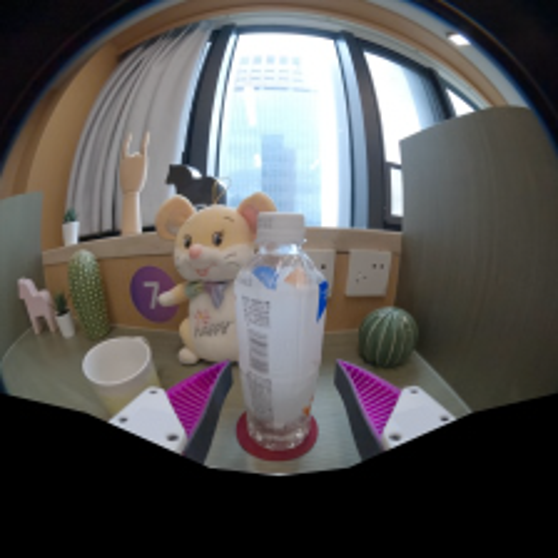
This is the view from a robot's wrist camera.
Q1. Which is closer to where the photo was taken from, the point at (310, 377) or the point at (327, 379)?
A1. the point at (310, 377)

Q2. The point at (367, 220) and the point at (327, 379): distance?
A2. 0.803 metres

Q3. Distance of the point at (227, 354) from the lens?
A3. 0.297 metres

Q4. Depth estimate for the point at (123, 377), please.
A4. 0.201 metres

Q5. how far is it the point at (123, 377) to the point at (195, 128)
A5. 0.962 metres

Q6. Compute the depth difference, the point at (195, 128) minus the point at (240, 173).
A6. -0.198 metres

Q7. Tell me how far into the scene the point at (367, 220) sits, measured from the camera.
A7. 0.899 metres

